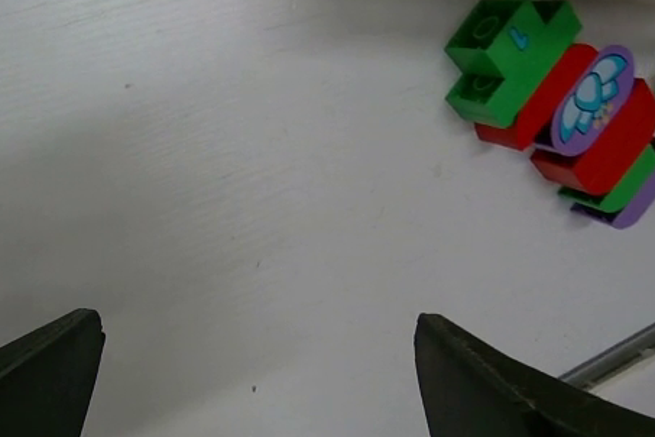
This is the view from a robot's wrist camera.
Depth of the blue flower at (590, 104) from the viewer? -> about 30.2 centimeters
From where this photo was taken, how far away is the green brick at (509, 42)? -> about 26.8 centimeters
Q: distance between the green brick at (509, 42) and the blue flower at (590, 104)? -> about 7.0 centimeters
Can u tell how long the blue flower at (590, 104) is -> about 5.2 centimeters
